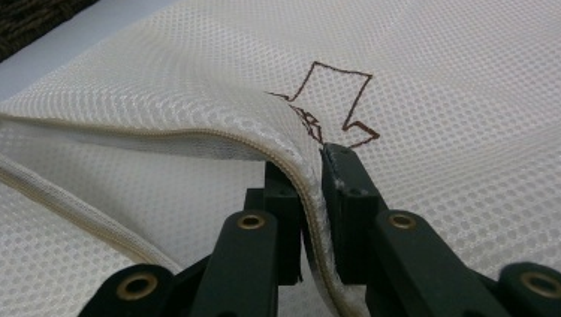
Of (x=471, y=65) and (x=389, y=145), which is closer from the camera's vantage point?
(x=389, y=145)

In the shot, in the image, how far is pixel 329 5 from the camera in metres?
0.229

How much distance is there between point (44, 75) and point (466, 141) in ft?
0.870

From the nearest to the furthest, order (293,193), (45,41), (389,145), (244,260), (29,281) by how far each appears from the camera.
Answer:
(244,260) → (293,193) → (29,281) → (389,145) → (45,41)

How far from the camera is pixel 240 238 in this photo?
6.6 centimetres

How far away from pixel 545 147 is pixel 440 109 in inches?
1.83

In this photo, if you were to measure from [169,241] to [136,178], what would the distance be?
0.134ft

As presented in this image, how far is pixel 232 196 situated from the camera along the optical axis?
12.7cm

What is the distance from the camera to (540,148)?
0.122m

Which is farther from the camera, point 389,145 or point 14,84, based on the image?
point 14,84

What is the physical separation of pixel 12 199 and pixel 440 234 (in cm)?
15.5

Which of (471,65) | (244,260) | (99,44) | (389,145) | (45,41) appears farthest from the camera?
(45,41)

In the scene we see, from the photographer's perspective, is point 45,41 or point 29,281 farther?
point 45,41

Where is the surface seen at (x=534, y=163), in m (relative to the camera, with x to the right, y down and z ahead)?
(0.092, 0.002, 0.114)

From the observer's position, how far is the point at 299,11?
229mm

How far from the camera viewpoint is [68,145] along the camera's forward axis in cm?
15.2

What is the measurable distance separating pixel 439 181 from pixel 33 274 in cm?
14.4

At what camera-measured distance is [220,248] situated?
0.063 m

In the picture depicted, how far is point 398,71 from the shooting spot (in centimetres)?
17.7

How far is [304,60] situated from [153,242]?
13.5 cm

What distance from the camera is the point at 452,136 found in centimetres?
14.3

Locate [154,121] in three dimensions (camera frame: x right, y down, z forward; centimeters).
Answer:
(-4.6, -1.3, 12.1)

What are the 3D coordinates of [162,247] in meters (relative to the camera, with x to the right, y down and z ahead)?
(-0.040, 0.031, 0.112)
